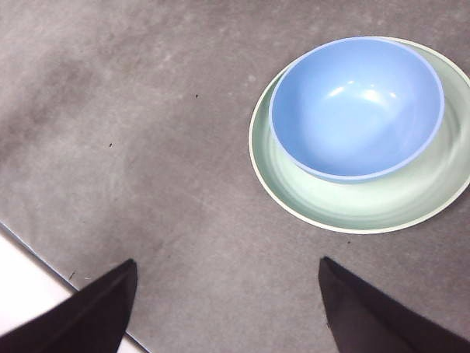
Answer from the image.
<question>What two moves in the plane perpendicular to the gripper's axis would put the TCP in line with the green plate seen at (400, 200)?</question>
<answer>Right by 15.0 cm, down by 5.1 cm.</answer>
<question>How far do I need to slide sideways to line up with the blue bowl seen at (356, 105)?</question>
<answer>Right by 13.1 cm.</answer>
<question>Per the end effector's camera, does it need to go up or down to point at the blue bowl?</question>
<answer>Up.</answer>
